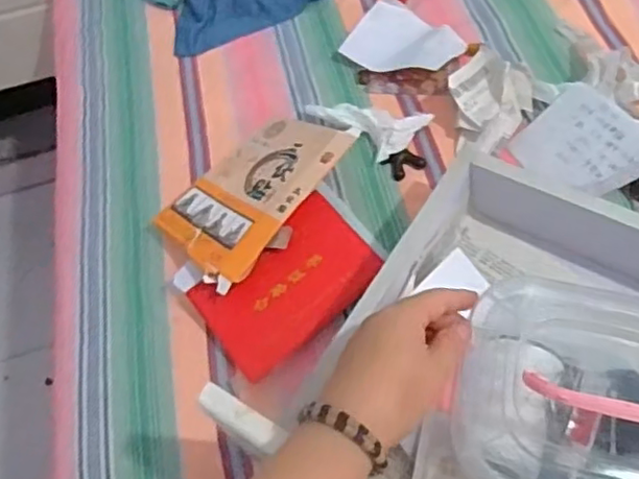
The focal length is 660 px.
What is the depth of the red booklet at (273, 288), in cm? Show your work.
Opposite edges: (217, 344), (360, 235)
Physical span ~ 16.8 cm
Span in pixels = sqrt((360 - 217)**2 + (344 - 235)**2) = 180 px
Distance = focal length * physical span / span in pixels = 660 * 16.8 / 180 = 61.6 cm
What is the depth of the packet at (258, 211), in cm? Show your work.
Opposite edges: (201, 275), (350, 131)
Physical span ~ 20.7 cm
Span in pixels = sqrt((350 - 201)**2 + (275 - 131)**2) = 207 px
Distance = focal length * physical span / span in pixels = 660 * 20.7 / 207 = 66.0 cm
